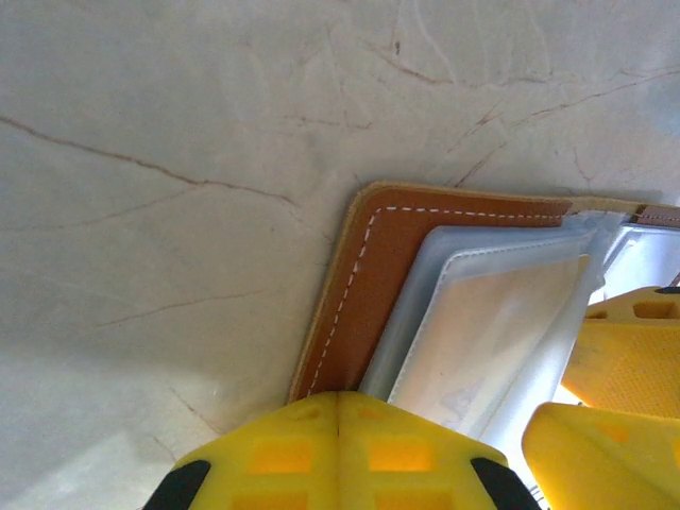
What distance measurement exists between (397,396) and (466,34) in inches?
2.79

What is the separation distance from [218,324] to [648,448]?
2.97 inches

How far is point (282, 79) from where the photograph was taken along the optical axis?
0.170 feet

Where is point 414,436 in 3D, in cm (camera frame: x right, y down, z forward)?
(1.4, 3.0, 7.0)

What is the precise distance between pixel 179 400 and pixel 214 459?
0.014 metres

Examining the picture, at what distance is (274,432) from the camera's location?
0.234 ft

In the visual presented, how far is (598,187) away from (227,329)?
4.03 inches

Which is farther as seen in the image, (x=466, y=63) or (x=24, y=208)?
(x=466, y=63)

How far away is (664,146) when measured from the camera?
117mm

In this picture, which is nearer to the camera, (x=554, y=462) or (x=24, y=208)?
(x=24, y=208)

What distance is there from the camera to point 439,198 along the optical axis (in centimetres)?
7.2

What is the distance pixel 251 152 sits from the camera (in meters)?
0.055

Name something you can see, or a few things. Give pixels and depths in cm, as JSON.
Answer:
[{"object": "brown stitched cover", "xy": [367, 276], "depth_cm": 7.4}]

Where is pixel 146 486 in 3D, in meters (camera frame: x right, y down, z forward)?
(-0.037, 0.045, 0.080)

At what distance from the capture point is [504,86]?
72mm

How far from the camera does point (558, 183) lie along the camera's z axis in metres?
0.099

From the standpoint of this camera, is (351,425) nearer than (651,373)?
Yes

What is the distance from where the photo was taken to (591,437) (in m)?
0.075
